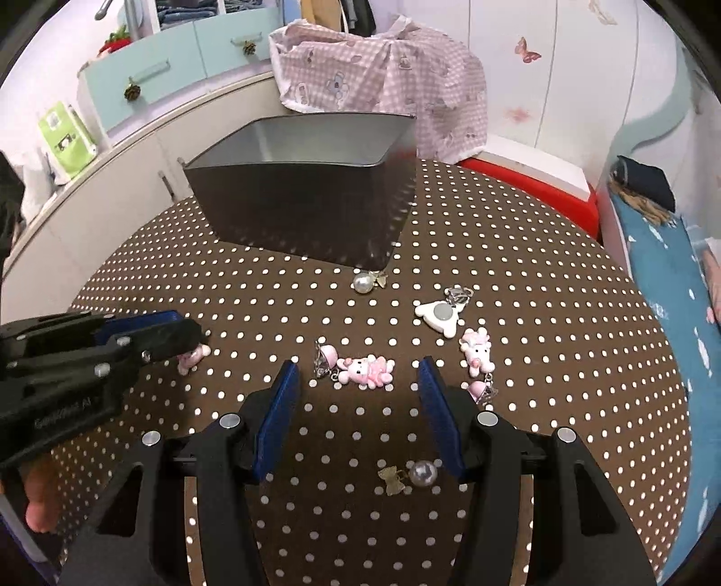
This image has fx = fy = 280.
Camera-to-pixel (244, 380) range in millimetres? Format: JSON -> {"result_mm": 130}
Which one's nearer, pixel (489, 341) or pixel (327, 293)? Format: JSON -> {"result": "pixel (489, 341)"}
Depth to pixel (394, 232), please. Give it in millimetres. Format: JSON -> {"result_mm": 166}
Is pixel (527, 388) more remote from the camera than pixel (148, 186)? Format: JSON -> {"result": false}
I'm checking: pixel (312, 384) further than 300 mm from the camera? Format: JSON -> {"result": false}
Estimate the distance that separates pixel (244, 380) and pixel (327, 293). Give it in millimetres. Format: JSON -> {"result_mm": 67}
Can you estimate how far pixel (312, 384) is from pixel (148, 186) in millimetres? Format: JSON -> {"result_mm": 776}
